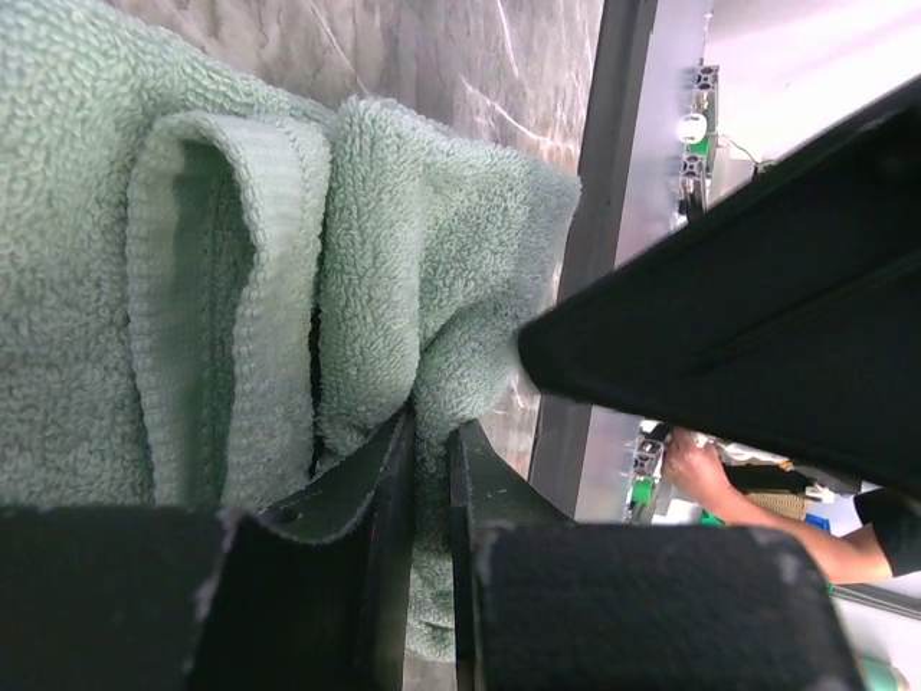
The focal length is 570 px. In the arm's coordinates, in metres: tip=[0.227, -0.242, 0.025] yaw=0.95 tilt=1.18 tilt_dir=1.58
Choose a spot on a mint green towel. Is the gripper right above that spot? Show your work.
Mint green towel: pixel (193, 208)
Spot straight below the gripper: (370, 401)
Offset right in the image ≈ -0.056 m
Offset up in the image ≈ 0.056 m
Image right, in the arm's axes = (cos(yaw), sin(yaw)) = (cos(0.95), sin(0.95)) = (0.582, 0.813)
Image up, in the arm's axes = (-sin(yaw), cos(yaw)) = (-0.813, 0.582)
Move = offset right · image right + offset up · image up = -0.056 · (0.582, 0.813) + 0.056 · (-0.813, 0.582) = (-0.078, -0.013) m
Target = tip + move = (0.227, -0.242) + (-0.078, -0.013) = (0.149, -0.255) m
Distance to move = √((-0.078)² + (-0.013)²) = 0.079 m
Lined up (within 0.02 m)? 0.079 ≥ 0.02, so no
